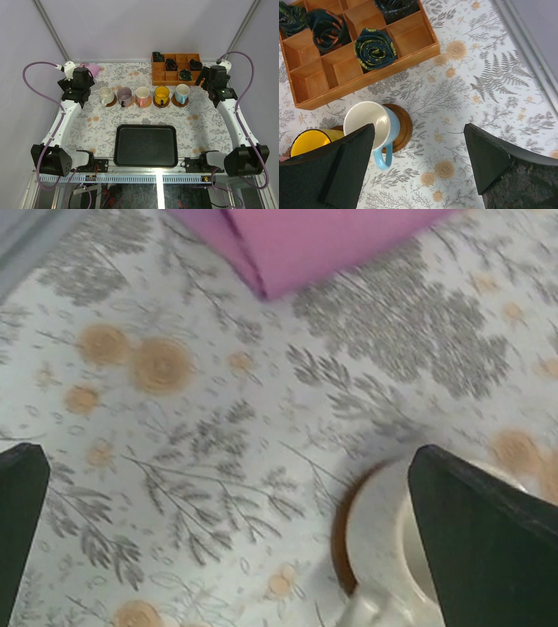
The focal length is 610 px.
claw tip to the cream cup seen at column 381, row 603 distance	183 millimeters.
